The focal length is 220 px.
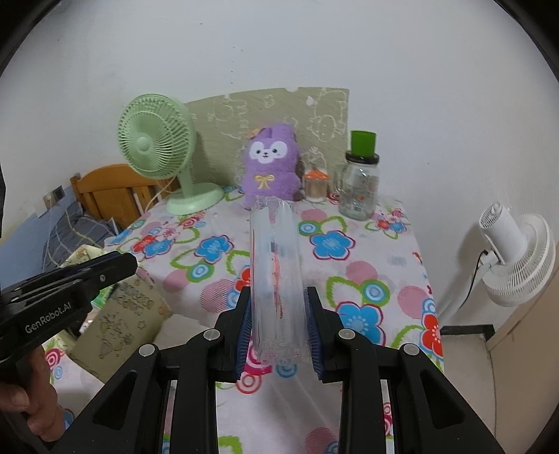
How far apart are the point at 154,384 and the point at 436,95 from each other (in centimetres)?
65.1

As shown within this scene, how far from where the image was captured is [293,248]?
4.94 inches

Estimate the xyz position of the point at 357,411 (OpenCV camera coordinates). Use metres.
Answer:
(0.022, 0.047, 0.041)

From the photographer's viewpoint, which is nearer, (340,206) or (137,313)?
(137,313)

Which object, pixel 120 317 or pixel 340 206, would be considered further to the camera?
pixel 340 206

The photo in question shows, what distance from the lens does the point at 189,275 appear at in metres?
0.342

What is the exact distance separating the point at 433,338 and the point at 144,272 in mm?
382

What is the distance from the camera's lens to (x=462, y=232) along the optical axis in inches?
19.74

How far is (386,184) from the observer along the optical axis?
515 millimetres

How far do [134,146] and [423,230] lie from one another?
80.7cm

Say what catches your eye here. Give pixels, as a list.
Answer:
- clear packet [276, 276]

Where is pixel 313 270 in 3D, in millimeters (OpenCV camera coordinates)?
(57, 49, 336)

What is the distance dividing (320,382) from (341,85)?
57.2 cm

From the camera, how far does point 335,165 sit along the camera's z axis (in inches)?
20.87

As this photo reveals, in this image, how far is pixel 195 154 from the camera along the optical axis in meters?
0.616

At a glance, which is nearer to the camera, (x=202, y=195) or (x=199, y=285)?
(x=199, y=285)

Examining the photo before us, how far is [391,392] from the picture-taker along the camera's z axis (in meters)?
0.058

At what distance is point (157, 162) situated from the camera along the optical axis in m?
0.404
